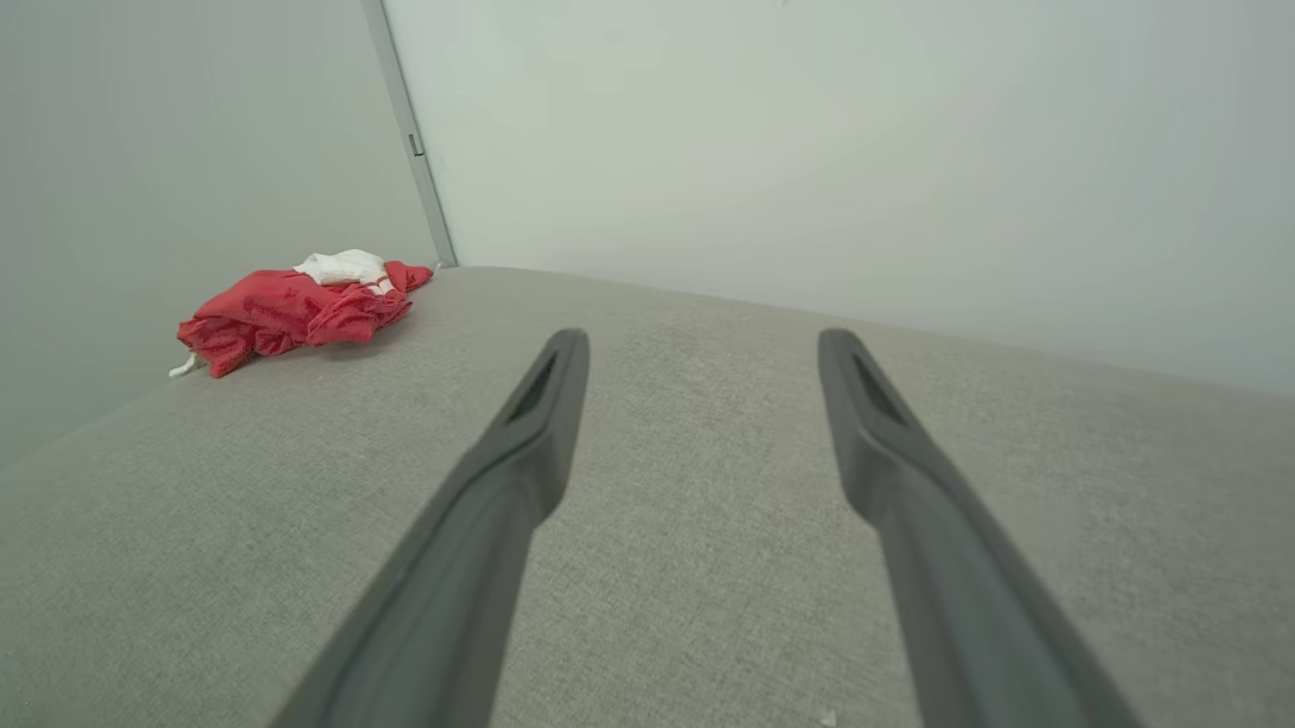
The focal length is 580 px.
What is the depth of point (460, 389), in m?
0.408
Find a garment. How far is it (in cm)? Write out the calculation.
Position in the image: (274, 314)
Edges: (290, 270), (308, 344)
Span in pixels = √((308 − 290)² + (344 − 270)²) = 76 px
True span ≈ 6.2 cm
Depth = focal length × true span ÷ span in pixels = 580 × 6.2 ÷ 76 = 47.3 cm
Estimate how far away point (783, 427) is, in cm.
33.9
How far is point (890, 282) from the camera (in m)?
0.645
